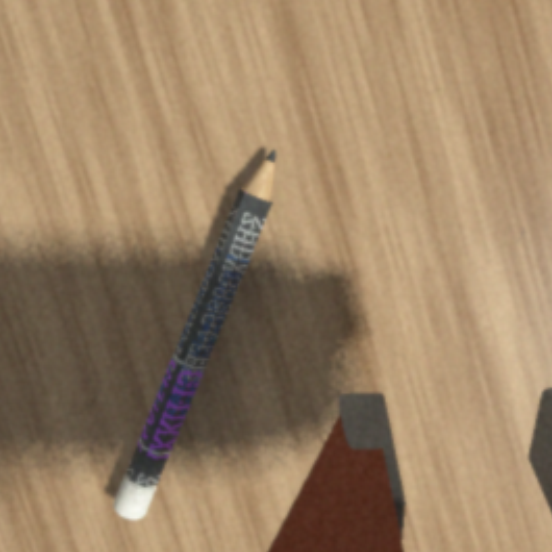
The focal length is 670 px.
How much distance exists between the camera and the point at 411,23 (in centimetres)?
19.3

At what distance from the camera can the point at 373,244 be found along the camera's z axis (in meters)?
0.201

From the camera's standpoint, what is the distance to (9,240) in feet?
0.707

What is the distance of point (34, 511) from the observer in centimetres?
22.6

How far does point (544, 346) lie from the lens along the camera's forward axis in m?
0.199

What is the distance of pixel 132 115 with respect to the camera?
0.676 ft
